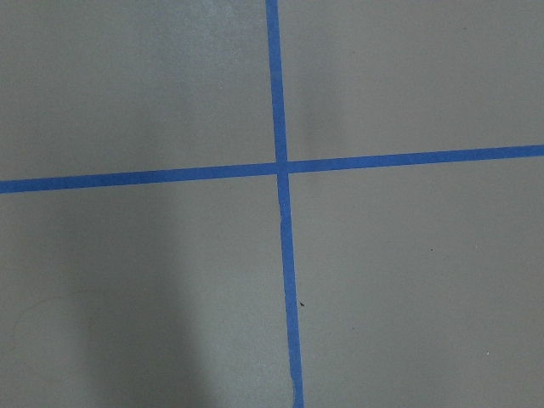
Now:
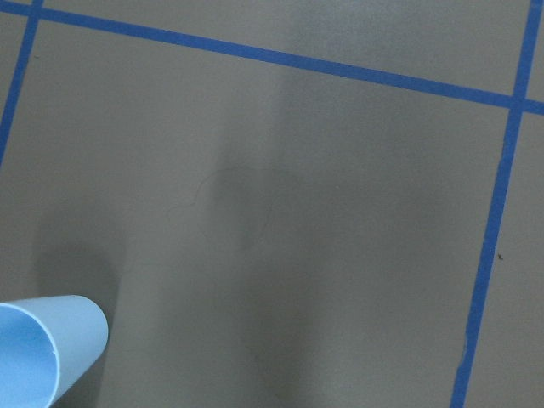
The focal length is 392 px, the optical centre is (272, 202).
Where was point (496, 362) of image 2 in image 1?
[322, 390]
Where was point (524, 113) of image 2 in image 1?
[290, 175]
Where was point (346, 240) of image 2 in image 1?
[167, 331]
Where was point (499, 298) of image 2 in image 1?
[310, 338]
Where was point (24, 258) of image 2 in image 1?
out of view
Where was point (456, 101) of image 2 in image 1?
[228, 180]
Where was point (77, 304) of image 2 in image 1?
out of view
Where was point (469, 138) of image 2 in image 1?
[249, 210]
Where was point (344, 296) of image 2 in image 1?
[180, 380]
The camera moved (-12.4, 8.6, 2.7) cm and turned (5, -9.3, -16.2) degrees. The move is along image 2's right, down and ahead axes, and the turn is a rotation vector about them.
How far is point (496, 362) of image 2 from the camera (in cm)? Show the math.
Same point in image 1: (322, 390)
Lens distortion: small
With the camera's turn undone = (322, 390) rotated by (-5, 9.3, 16.2) degrees = (327, 455)
Parallax in x = 327 - 496 = -169 px
Pixels from centre = 327 - 272 = 55 px
Depth = (focal length * move right - pixels from centre * move ahead) / parallax = (392 * (-12.4) - 55 * 2.7) / (-169) = (-4860.8 - 148.5) / (-169) = -5009.3 / (-169) = 29.6 cm
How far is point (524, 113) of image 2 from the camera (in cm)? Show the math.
Same point in image 1: (290, 175)
Lens distortion: small
With the camera's turn undone = (290, 175) rotated by (-5, 9.3, 16.2) degrees = (356, 224)
Parallax in x = 356 - 524 = -168 px
Pixels from centre = 356 - 272 = 84 px
Depth = (focal length * move right - pixels from centre * move ahead) / parallax = (392 * (-12.4) - 84 * 2.7) / (-168) = (-4860.8 - 226.8) / (-168) = -5087.6 / (-168) = 30.3 cm
